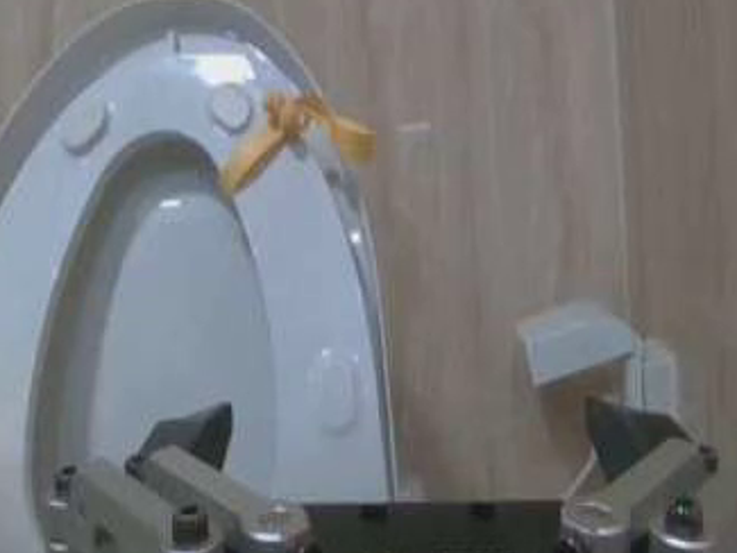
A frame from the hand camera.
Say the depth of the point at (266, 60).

64.0cm.

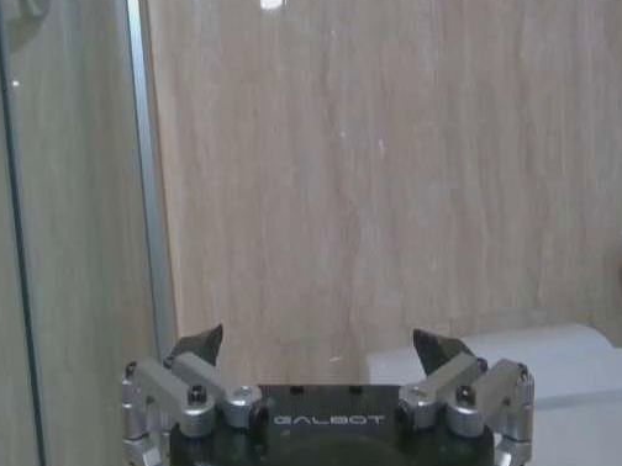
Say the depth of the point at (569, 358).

64.9cm.

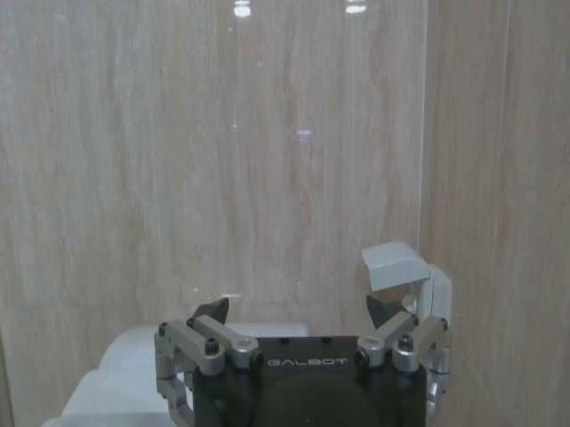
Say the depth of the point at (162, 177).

68.9cm.

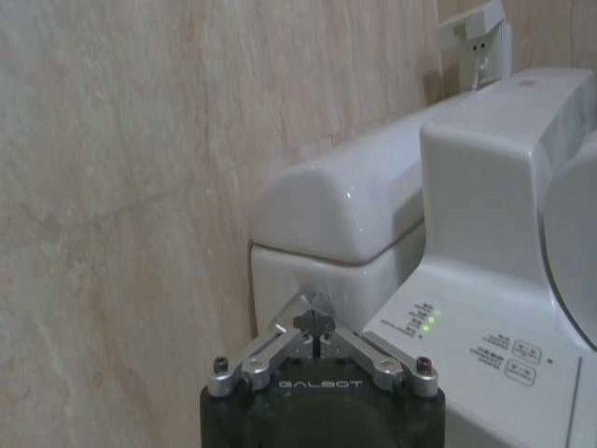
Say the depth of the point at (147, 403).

28.9cm.

